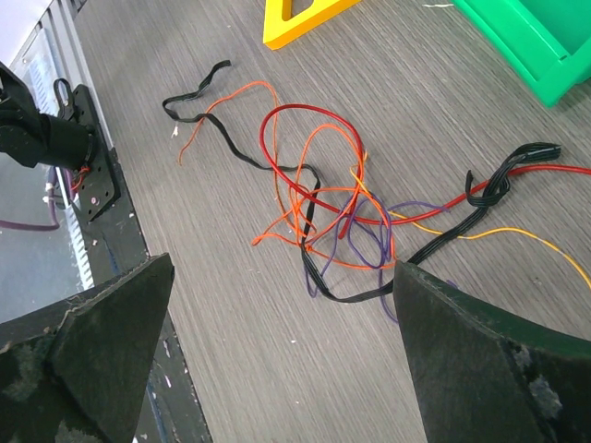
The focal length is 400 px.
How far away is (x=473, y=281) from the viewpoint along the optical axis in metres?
0.27

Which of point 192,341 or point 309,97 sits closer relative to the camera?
point 309,97

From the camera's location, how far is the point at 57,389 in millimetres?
77

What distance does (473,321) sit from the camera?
0.09m

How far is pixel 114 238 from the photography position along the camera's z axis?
488 mm

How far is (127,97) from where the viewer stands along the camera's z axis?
0.51 metres

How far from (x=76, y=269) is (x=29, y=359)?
520mm

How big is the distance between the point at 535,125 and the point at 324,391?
0.25 meters

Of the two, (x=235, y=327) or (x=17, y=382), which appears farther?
(x=235, y=327)

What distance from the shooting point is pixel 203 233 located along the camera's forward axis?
41.2 cm

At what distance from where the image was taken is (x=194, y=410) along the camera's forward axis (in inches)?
15.42

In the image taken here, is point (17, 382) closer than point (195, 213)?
Yes

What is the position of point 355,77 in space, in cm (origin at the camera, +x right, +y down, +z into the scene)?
(5.0, -12.2, 34.0)

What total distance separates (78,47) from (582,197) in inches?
25.88

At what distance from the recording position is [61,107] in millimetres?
562

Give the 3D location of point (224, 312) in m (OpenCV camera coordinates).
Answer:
(-0.069, 0.088, 0.385)

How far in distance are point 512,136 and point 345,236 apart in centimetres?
13.9
